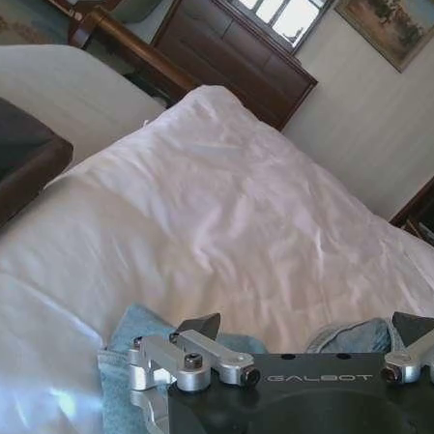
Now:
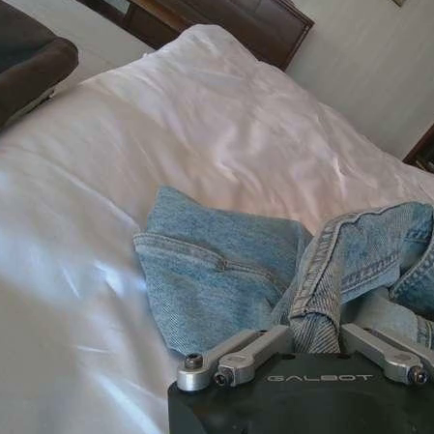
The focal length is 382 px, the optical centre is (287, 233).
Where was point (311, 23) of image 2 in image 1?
[315, 82]
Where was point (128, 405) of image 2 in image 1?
out of view
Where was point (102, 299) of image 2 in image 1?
[53, 427]
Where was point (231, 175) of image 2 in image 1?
[207, 263]
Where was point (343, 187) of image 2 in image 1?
[321, 264]
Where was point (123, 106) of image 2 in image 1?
[109, 200]
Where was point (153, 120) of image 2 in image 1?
[137, 209]
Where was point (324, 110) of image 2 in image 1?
[317, 173]
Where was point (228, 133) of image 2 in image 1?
[211, 215]
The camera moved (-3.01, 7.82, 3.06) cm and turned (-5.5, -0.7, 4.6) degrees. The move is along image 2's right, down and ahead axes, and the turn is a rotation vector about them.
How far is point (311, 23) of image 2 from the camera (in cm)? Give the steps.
Match in image 1: (315, 82)
Lens distortion: small
With the camera's turn undone = (315, 82) rotated by (5.5, 0.7, -4.6) degrees = (307, 36)
Disparity in y = 36 - 23 = 13 px
Pixels from centre = 36 - 233 = -197 px
Depth = (focal length * move down - pixels from centre * move ahead) / disparity = (382 * 7.82 - (-197) * 3.06) / 13 = (2987.24 - (-602.82)) / 13 = 3590.06 / 13 = 276.2 cm
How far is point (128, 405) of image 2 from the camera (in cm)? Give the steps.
Match in image 1: out of view, so can't triangulate
Depth by eye ≈ 20.1 cm
